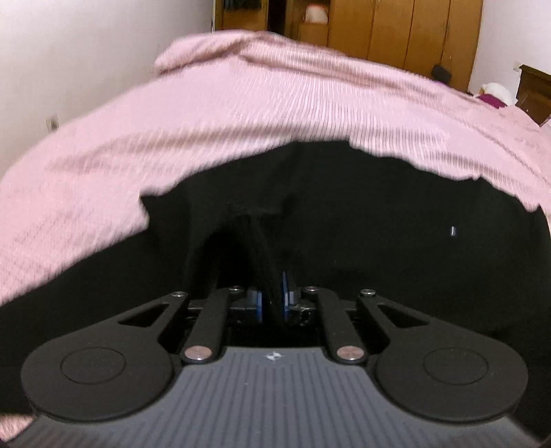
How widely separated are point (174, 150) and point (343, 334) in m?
0.32

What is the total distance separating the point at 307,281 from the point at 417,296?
0.299 feet

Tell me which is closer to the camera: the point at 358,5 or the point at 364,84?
the point at 364,84

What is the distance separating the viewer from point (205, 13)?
7.558ft

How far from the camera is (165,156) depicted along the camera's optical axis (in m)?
0.31

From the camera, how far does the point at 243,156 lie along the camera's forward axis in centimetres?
30.6

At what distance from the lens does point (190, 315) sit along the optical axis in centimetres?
9.1

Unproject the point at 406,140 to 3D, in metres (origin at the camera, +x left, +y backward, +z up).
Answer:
(-0.228, -0.388, 0.133)

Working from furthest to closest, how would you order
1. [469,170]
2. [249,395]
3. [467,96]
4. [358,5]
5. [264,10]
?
[264,10] > [358,5] > [467,96] > [469,170] > [249,395]

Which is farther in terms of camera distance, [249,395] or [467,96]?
[467,96]

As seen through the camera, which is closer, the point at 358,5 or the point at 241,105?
the point at 241,105

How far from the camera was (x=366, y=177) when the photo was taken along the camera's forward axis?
29.5 centimetres

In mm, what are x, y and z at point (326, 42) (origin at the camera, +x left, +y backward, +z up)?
(-540, -2182, 1818)

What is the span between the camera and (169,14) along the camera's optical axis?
68.12 inches

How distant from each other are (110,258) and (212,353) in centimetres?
16.5

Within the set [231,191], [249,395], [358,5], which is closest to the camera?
[249,395]

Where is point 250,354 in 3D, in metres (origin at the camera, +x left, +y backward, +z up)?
(0.006, -0.061, -0.036)

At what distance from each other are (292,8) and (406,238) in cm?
321.3

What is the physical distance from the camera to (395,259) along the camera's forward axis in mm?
201

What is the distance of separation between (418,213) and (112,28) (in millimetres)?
2132

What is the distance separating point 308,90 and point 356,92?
0.492ft

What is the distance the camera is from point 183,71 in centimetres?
72.0

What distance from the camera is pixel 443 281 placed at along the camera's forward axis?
184 millimetres
